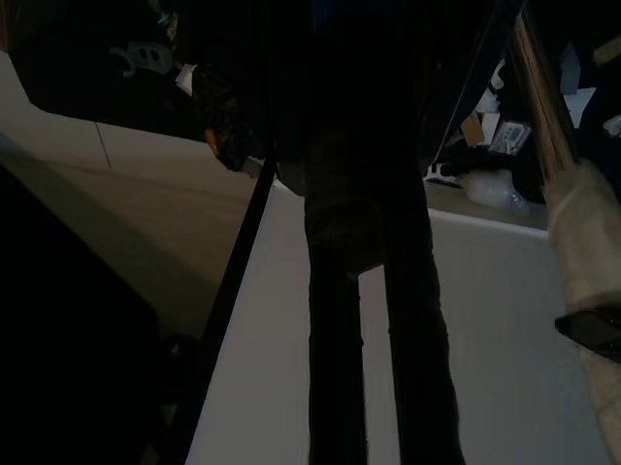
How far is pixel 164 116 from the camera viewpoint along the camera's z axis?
0.585 m

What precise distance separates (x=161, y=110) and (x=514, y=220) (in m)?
0.572

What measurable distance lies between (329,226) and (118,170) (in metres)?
0.729

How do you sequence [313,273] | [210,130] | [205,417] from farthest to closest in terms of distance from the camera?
[210,130]
[205,417]
[313,273]

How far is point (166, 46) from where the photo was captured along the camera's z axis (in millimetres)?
499

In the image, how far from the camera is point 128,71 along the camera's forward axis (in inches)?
21.09

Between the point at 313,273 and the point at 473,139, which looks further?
the point at 473,139

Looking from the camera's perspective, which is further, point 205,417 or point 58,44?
point 58,44

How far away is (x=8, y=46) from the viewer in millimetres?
408

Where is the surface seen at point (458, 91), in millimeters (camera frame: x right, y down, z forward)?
(26, -26, 68)

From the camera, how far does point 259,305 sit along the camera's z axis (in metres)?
0.467

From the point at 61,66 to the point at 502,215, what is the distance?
0.697 meters

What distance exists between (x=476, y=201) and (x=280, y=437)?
437 millimetres

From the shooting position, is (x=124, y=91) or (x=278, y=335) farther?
(x=124, y=91)

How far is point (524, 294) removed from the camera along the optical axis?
1.741 ft

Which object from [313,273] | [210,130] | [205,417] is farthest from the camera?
[210,130]

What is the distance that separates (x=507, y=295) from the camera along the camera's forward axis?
52.6 centimetres

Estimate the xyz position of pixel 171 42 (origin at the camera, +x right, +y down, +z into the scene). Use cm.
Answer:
(-18.3, -25.5, 49.3)

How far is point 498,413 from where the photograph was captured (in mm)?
420

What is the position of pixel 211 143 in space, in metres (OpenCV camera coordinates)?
(-0.128, -0.121, 0.485)

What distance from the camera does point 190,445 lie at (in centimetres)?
36.0

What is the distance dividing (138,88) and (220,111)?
18.4 cm

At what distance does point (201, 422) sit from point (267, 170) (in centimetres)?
36.8
